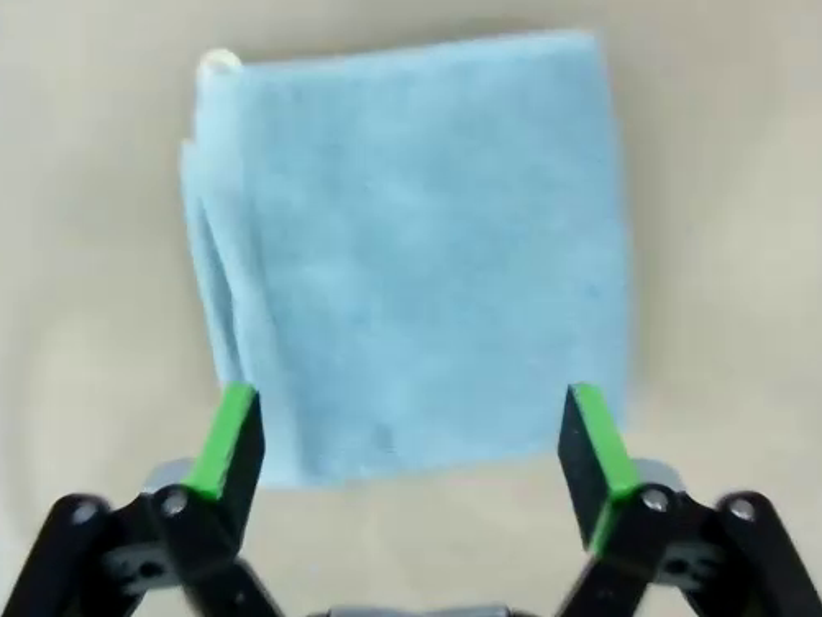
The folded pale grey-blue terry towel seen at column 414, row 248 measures 194mm across.
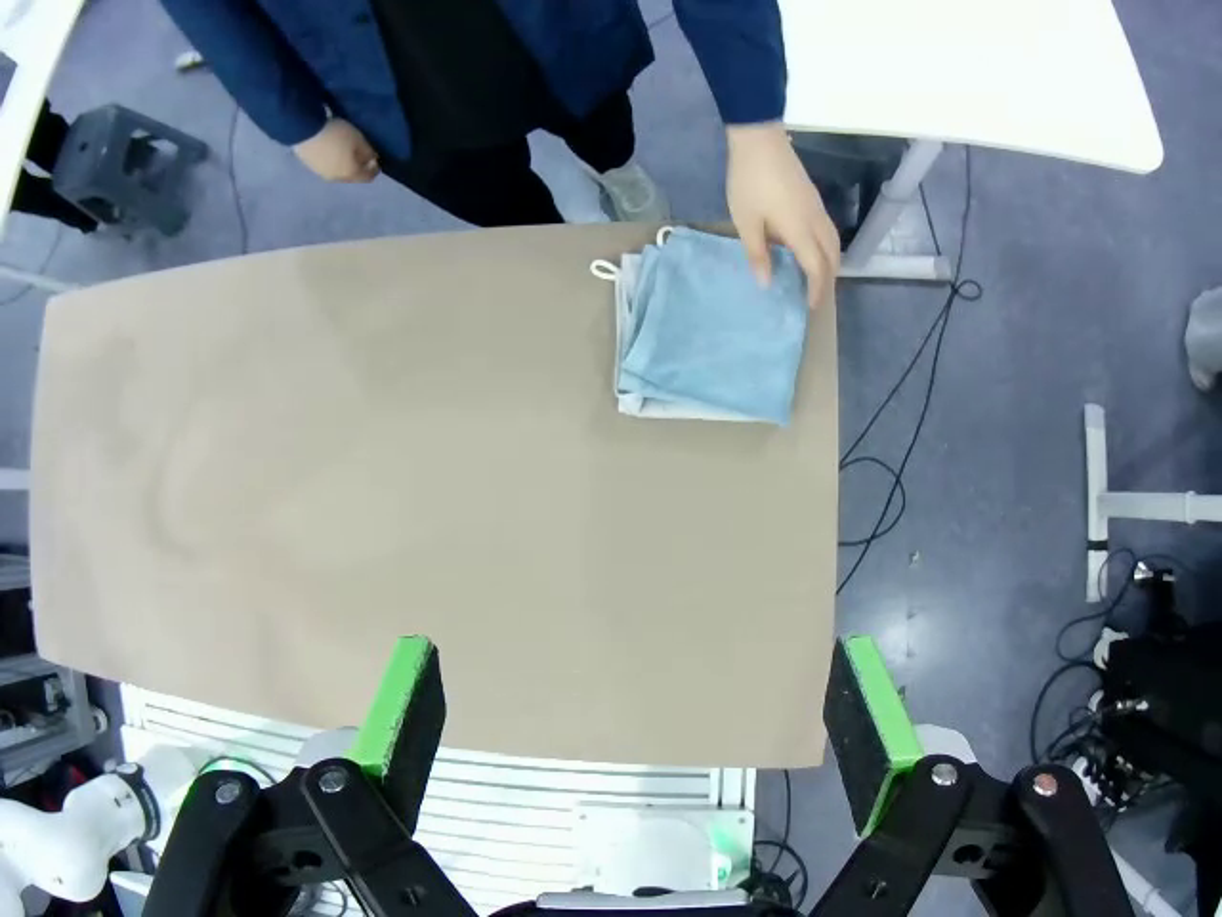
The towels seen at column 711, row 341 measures 202mm across.
